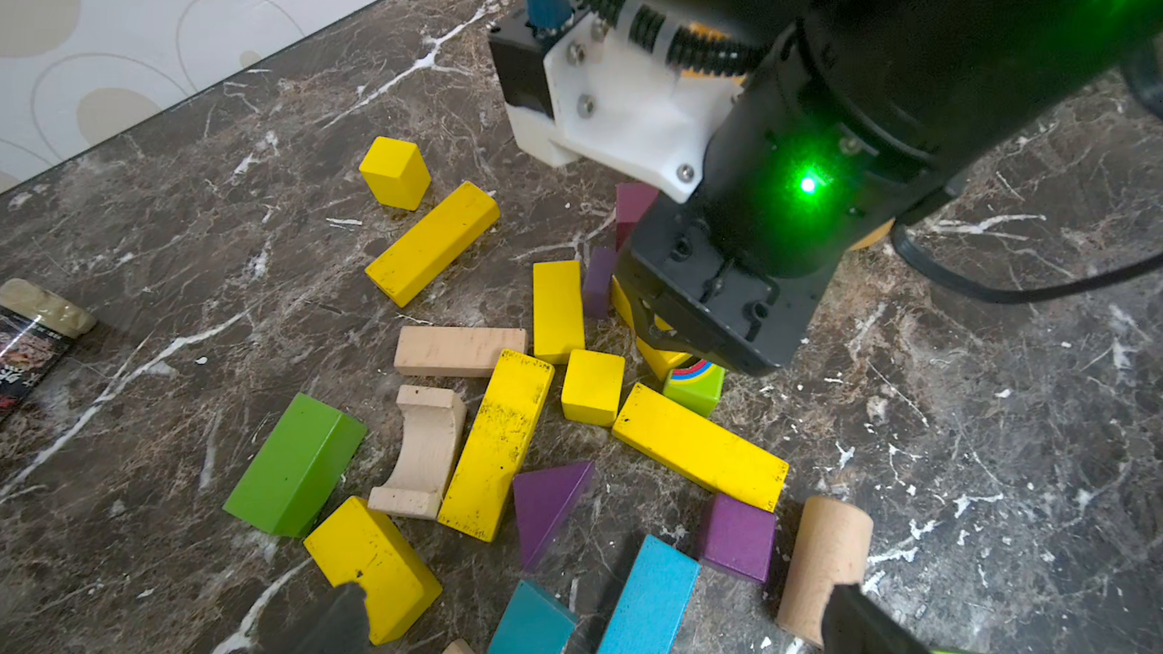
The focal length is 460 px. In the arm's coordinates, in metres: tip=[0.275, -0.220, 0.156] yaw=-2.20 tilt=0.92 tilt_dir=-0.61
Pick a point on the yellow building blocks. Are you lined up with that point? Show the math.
Yellow building blocks: pixel (496, 446)
Going straight down, the gripper lands at: (601, 595)
Error right in the picture ≈ -0.053 m
Error up in the picture ≈ 0.065 m
Picture right, in the arm's axes = (cos(yaw), sin(yaw)) = (cos(-2.20), sin(-2.20)) = (-0.589, -0.808)
Picture up, in the arm's axes = (-sin(yaw), cos(yaw)) = (0.808, -0.589)
Move = error right × picture right + error up × picture up = -0.053 × (-0.589, -0.808) + 0.065 × (0.808, -0.589) = (0.084, 0.005) m
Goal = tip + move = (0.275, -0.220) + (0.084, 0.005) = (0.359, -0.215) m
Distance to move = √(0.084² + 0.005²) = 0.084 m
Lined up (within 0.02 m)? 0.084 ≥ 0.02, so no
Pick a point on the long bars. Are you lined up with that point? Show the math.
Long bars: pixel (700, 446)
Going straight down, the gripper lands at: (601, 595)
Error right in the picture ≈ 0.054 m
Error up in the picture ≈ 0.067 m
Picture right, in the arm's axes = (cos(yaw), sin(yaw)) = (cos(-2.20), sin(-2.20)) = (-0.589, -0.808)
Picture up, in the arm's axes = (-sin(yaw), cos(yaw)) = (0.808, -0.589)
Move = error right × picture right + error up × picture up = 0.054 × (-0.589, -0.808) + 0.067 × (0.808, -0.589) = (0.022, -0.083) m
Goal = tip + move = (0.275, -0.220) + (0.022, -0.083) = (0.297, -0.303) m
Distance to move = √(0.022² + (-0.083)²) = 0.086 m
Lined up (within 0.02 m)? 0.086 ≥ 0.02, so no
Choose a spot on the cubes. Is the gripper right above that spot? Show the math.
Cubes: pixel (394, 171)
Going straight down, the gripper lands at: (601, 595)
Error right in the picture ≈ -0.134 m
Error up in the picture ≈ 0.234 m
Picture right, in the arm's axes = (cos(yaw), sin(yaw)) = (cos(-2.20), sin(-2.20)) = (-0.589, -0.808)
Picture up, in the arm's axes = (-sin(yaw), cos(yaw)) = (0.808, -0.589)
Move = error right × picture right + error up × picture up = -0.134 × (-0.589, -0.808) + 0.234 × (0.808, -0.589) = (0.268, -0.030) m
Goal = tip + move = (0.275, -0.220) + (0.268, -0.030) = (0.543, -0.250) m
Distance to move = √(0.268² + (-0.030)²) = 0.270 m
Lined up (within 0.02 m)? 0.270 ≥ 0.02, so no
